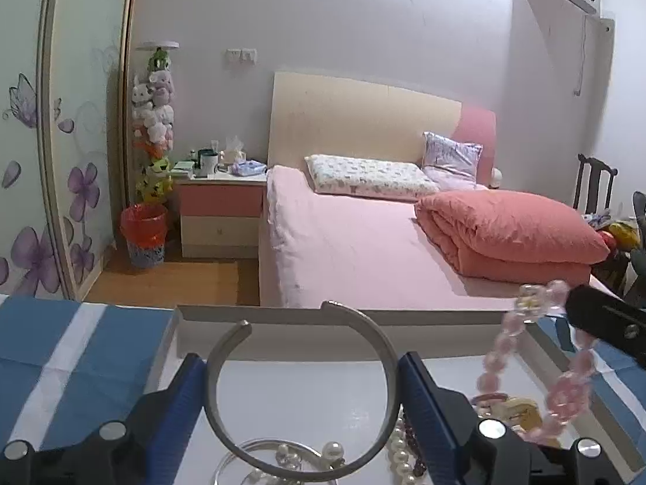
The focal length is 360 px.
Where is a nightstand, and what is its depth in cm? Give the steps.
Pixel: (222, 207)
Edge pixels: (219, 257), (220, 172)
Apparent size = √((220 - 219)² + (257 - 172)²) = 85 px
True size ≈ 45.9 cm
Depth = focal length × true size / apparent size = 360 × 45.9 / 85 = 194.4 cm
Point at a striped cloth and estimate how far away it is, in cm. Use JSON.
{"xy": [14, 363], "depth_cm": 21.6}
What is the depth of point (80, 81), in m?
1.202
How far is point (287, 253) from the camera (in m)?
1.148
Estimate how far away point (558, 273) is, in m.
1.097
